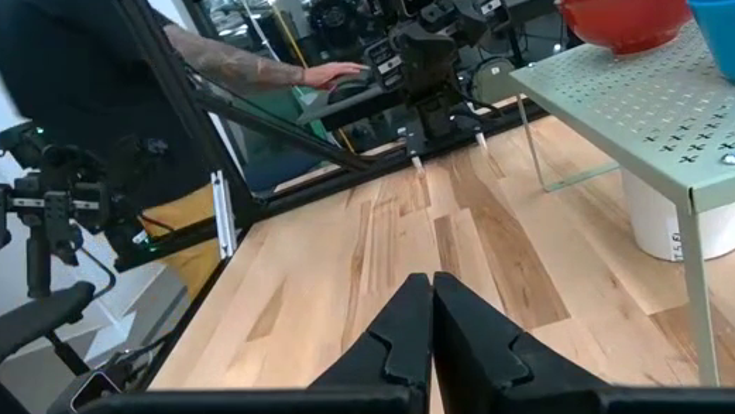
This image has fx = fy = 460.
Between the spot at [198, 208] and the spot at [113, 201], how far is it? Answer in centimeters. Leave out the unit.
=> 15.4
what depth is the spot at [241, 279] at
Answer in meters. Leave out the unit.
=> 0.623
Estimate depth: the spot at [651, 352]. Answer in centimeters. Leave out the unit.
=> 26.8
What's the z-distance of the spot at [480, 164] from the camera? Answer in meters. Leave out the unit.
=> 0.648
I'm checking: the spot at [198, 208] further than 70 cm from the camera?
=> yes
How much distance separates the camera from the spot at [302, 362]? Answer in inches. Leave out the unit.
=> 15.9
